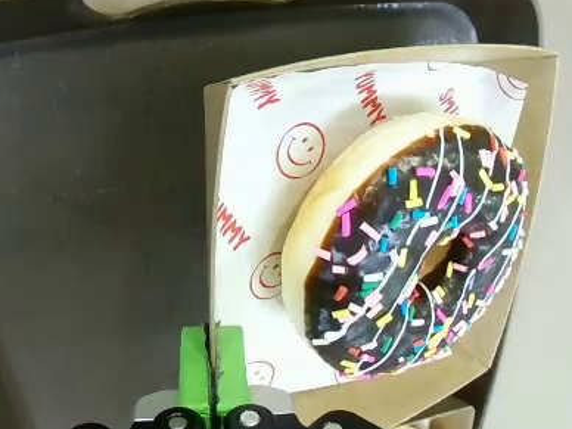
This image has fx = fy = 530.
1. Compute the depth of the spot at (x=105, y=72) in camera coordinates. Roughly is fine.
20cm.
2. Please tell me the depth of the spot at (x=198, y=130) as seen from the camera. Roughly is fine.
22cm.
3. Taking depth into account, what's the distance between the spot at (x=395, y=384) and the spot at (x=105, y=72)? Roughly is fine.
17cm.
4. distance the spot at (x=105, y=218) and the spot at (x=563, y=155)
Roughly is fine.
24cm.
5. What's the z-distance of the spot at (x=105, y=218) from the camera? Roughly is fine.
22cm.
